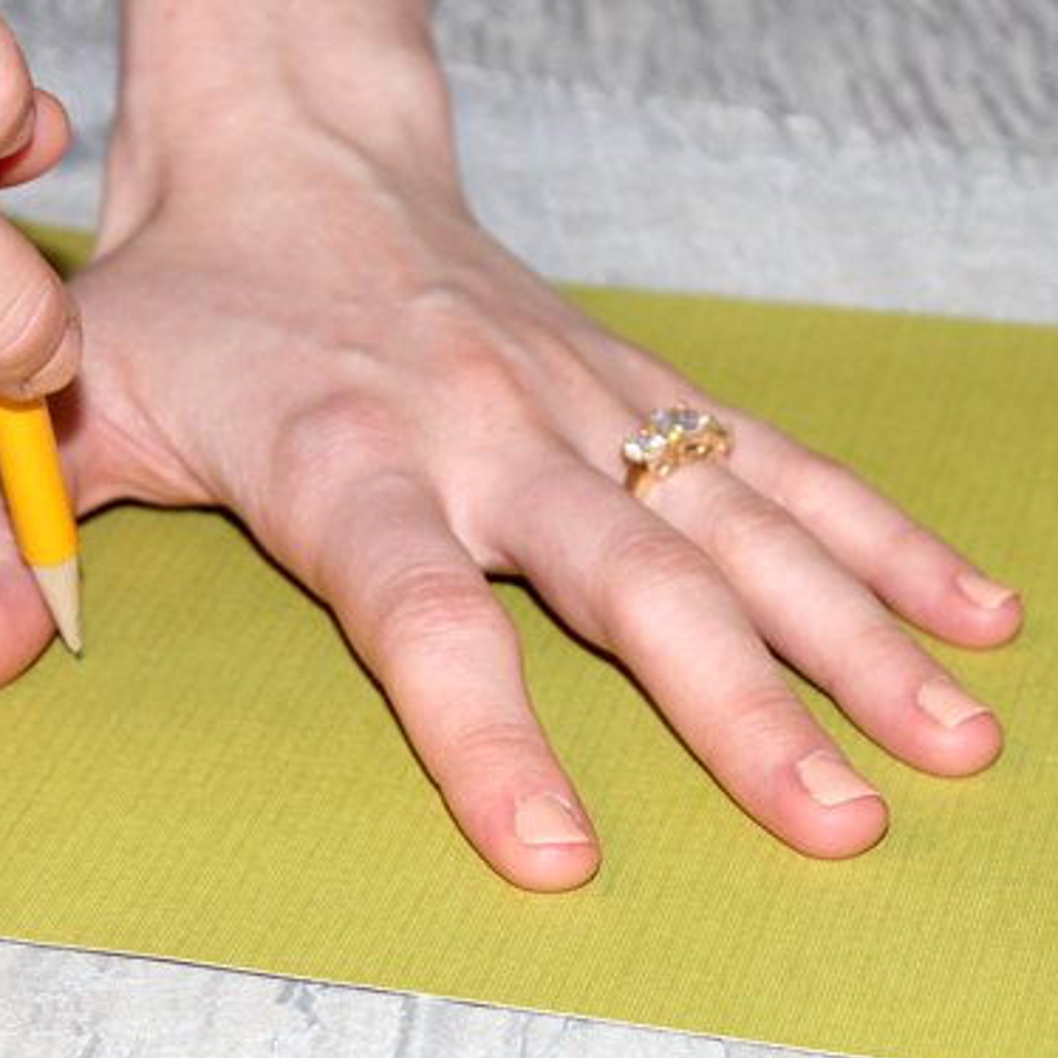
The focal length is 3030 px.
Relative to the camera, the yellow pencil at [35, 490] sits at a depth of 48.2 cm.
Point [680, 431] is at a depth of 52.8 cm.
Between the gold ring at [674, 445] and point [1002, 1014], the one closer to the camera is point [1002, 1014].
